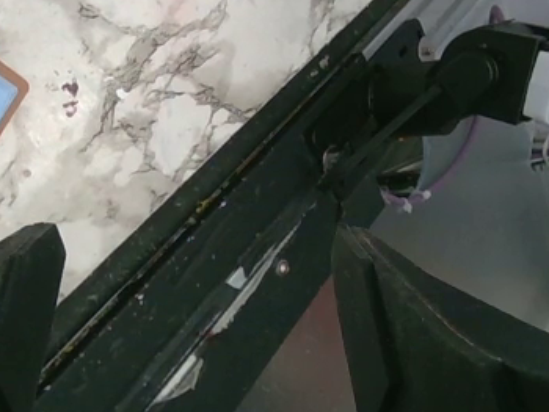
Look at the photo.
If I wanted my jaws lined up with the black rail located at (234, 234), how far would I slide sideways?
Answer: right: 1.5 centimeters
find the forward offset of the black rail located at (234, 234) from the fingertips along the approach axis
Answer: 15.9 centimeters
